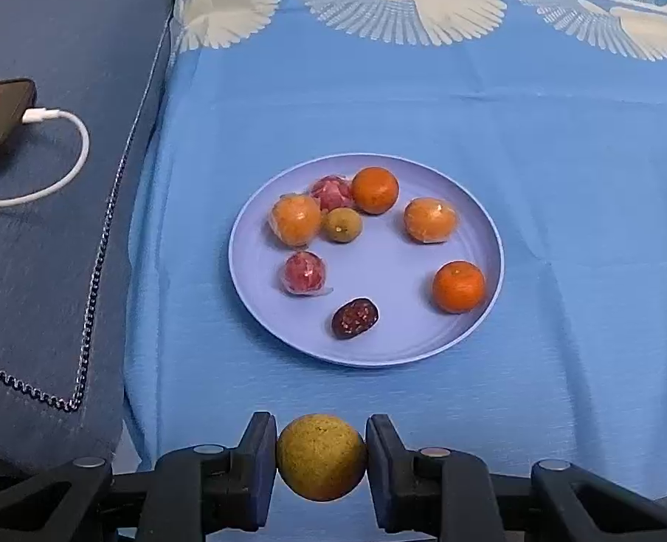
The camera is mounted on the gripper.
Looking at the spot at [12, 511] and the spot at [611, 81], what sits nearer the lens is the spot at [12, 511].
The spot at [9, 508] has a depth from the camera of 3.0 inches.
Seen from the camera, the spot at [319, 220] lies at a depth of 16.3 inches.
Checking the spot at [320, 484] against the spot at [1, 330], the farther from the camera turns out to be the spot at [1, 330].
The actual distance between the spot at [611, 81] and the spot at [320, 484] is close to 24.6 inches.
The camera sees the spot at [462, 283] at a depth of 14.6 inches.
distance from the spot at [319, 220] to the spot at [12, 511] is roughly 13.8 inches
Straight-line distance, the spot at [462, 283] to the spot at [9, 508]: 13.0 inches.
